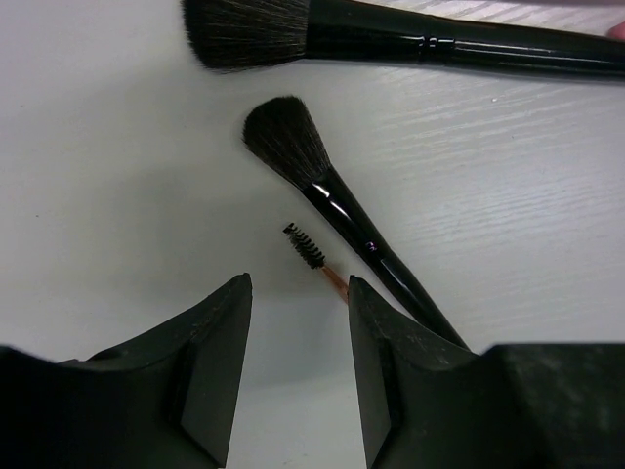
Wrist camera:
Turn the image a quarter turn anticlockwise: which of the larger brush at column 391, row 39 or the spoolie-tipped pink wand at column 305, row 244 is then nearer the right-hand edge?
The spoolie-tipped pink wand
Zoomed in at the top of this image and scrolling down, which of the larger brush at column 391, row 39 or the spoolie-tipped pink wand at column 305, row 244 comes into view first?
The larger brush
